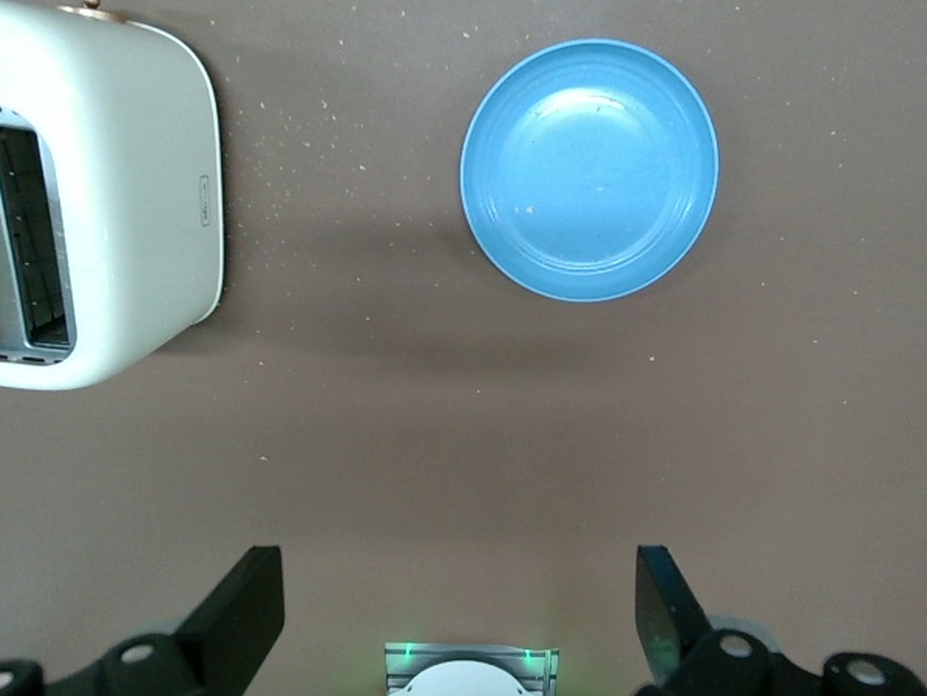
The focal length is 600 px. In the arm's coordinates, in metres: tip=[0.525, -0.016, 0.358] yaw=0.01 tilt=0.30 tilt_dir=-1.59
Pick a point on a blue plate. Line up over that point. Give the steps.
Blue plate: at (589, 161)
Spot straight below the gripper: (490, 245)
Offset right in the image ≈ 0.080 m
Offset up in the image ≈ 0.063 m
Image right, in the arm's axes = (cos(yaw), sin(yaw)) = (cos(0.01), sin(0.01)) = (1.000, 0.010)
Image up, in the arm's axes = (-sin(yaw), cos(yaw)) = (-0.010, 1.000)
Move = offset right × image right + offset up × image up = 0.080 × (1.000, 0.010) + 0.063 × (-0.010, 1.000) = (0.079, 0.064) m
New position = tip + move = (0.525, -0.016) + (0.079, 0.064) = (0.604, 0.048) m
Distance to move = √(0.079² + 0.064²) = 0.102 m
Lined up before the move (within 0.02 m)? 0.102 ≥ 0.02, so no
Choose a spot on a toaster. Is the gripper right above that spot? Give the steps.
Toaster: at (112, 189)
Spot straight below the gripper: (490, 245)
Offset right in the image ≈ -0.212 m
Offset up in the image ≈ 0.069 m
Image right, in the arm's axes = (cos(yaw), sin(yaw)) = (cos(0.01), sin(0.01)) = (1.000, 0.010)
Image up, in the arm's axes = (-sin(yaw), cos(yaw)) = (-0.010, 1.000)
Move = offset right × image right + offset up × image up = -0.212 × (1.000, 0.010) + 0.069 × (-0.010, 1.000) = (-0.213, 0.067) m
New position = tip + move = (0.525, -0.016) + (-0.213, 0.067) = (0.312, 0.051) m
Distance to move = √((-0.213)² + 0.067²) = 0.223 m
Lined up (within 0.02 m)? 0.223 ≥ 0.02, so no
